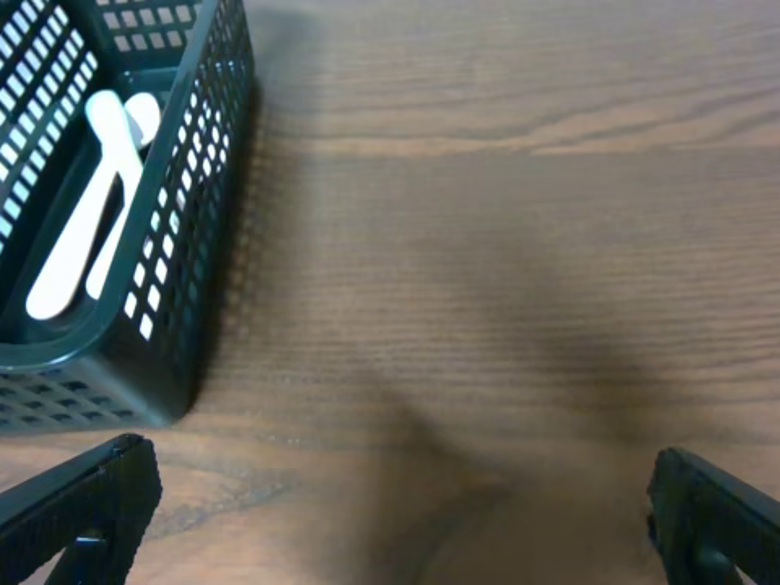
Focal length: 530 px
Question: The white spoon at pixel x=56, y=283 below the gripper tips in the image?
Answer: no

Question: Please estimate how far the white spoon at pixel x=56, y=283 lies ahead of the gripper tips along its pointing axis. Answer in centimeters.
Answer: 16.4

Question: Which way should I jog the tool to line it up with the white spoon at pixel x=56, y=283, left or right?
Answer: left

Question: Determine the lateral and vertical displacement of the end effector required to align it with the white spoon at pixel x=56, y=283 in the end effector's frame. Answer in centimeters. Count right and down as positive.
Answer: [-17.2, 3.3]

